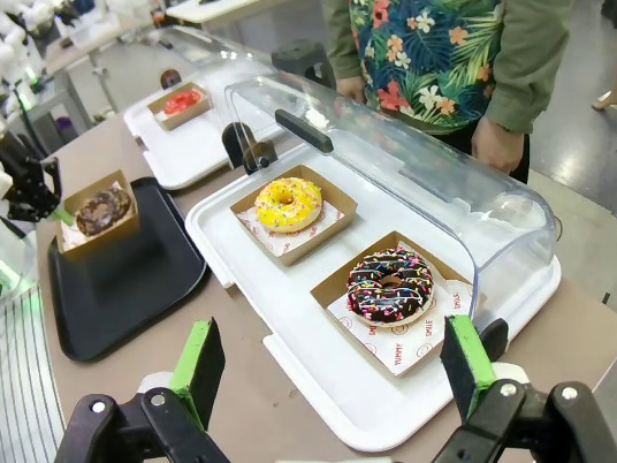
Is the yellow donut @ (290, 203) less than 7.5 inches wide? Yep
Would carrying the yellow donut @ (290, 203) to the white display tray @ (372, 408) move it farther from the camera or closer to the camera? closer
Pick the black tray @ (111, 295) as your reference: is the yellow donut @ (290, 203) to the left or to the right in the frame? right
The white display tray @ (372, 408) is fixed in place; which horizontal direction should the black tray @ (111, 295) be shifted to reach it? right
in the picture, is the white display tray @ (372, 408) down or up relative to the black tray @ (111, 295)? down
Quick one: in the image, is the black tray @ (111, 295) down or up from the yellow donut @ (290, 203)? down
